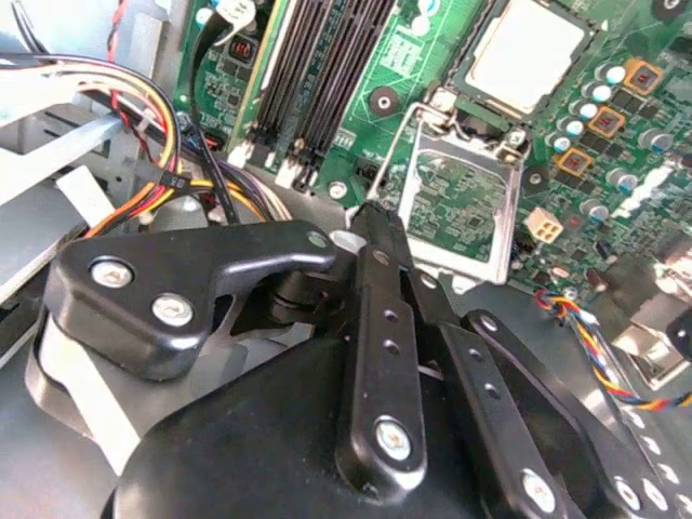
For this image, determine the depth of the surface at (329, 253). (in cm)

The surface at (329, 253) sits about 11.2 cm away.

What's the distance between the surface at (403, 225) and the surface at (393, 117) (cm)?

That's roughly 5.1 cm.

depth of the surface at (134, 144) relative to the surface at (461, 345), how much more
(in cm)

Around 9.9 cm deeper.

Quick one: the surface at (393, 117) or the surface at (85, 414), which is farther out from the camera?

The surface at (393, 117), it's more distant.

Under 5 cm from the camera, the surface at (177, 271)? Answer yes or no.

no

